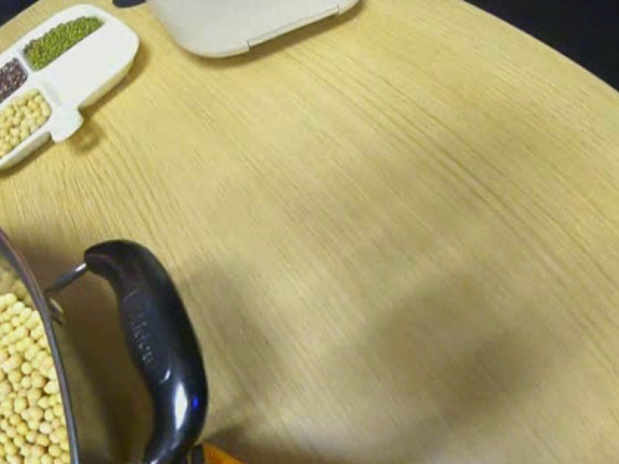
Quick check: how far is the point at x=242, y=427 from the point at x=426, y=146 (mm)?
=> Roughly 159 millimeters in a straight line.
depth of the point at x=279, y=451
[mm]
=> Close to 160 millimeters.
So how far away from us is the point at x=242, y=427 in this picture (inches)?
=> It's 6.5 inches away.
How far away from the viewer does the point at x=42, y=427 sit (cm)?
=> Roughly 16.8 centimeters.
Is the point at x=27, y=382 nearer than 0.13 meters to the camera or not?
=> no
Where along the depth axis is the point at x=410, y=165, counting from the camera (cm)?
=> Its depth is about 21.7 centimeters.
